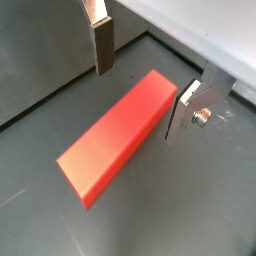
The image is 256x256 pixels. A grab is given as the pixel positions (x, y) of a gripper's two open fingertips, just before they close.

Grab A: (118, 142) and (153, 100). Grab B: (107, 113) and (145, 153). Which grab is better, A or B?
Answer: B

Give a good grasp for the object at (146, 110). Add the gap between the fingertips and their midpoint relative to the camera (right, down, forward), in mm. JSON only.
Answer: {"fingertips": [[103, 113], [146, 159]], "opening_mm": 70, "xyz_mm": [-2, 5, 186]}

